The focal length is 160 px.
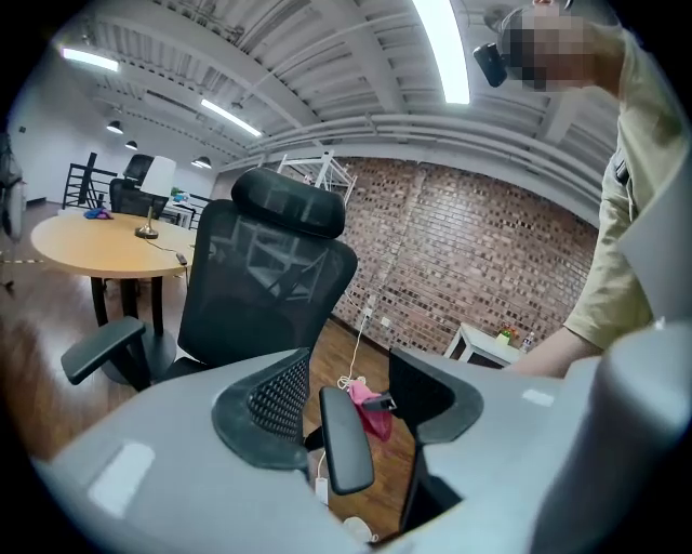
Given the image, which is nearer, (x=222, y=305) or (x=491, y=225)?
(x=222, y=305)

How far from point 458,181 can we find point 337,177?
1.50 metres

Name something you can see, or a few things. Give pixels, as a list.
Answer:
- cloth (382, 424)

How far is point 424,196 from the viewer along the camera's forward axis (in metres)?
1.69

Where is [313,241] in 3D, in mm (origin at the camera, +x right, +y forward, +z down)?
(-109, 491, -88)

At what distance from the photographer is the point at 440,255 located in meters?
1.59

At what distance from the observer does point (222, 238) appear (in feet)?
1.35

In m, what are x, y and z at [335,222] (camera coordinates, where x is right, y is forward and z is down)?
(-0.037, 0.471, -0.143)

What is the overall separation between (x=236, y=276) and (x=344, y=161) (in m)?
2.54

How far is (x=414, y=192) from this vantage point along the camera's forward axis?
68.80 inches

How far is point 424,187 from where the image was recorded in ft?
5.55

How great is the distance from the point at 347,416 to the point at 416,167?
91.39 inches

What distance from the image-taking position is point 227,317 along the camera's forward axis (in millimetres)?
411

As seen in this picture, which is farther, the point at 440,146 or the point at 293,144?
the point at 293,144

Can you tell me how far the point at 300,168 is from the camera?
83.30 inches

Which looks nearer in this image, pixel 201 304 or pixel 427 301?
pixel 201 304

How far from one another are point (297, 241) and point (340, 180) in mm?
1971

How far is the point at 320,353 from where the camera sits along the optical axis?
141.7 centimetres
